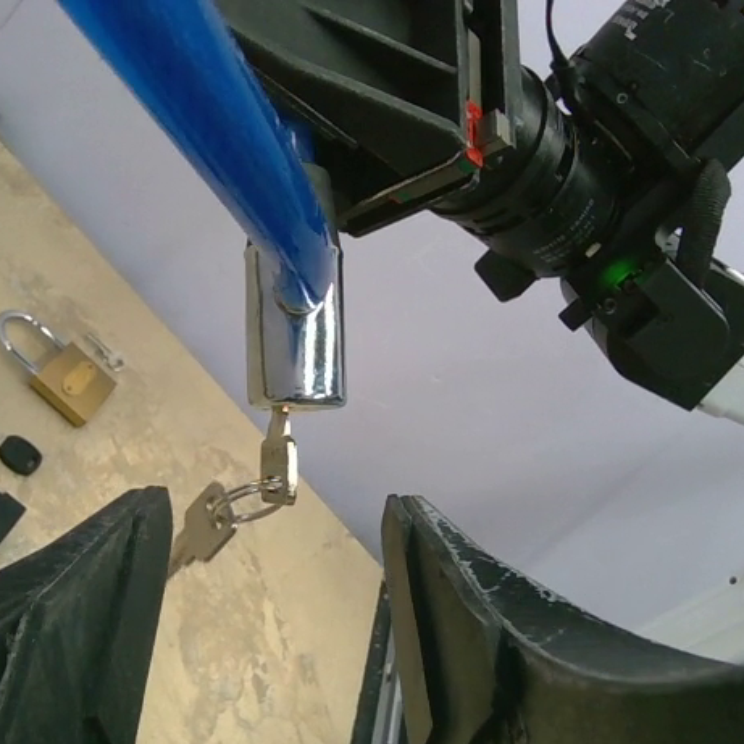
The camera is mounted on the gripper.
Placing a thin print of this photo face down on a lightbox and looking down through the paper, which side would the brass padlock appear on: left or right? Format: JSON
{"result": "right"}
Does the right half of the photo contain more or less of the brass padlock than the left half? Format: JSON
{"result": "less"}
